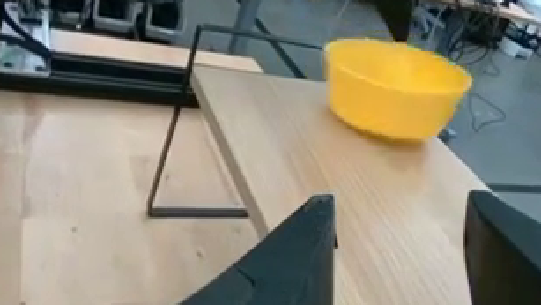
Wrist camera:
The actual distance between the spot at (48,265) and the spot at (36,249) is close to 1.9 cm.
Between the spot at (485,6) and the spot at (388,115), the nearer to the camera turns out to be the spot at (388,115).
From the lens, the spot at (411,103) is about 39.1 cm away.
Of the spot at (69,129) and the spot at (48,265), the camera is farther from the spot at (69,129).
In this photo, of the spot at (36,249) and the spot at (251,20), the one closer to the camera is the spot at (36,249).
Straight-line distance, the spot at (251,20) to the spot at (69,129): 232.5 cm.
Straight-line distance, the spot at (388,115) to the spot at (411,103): 1.9 cm.
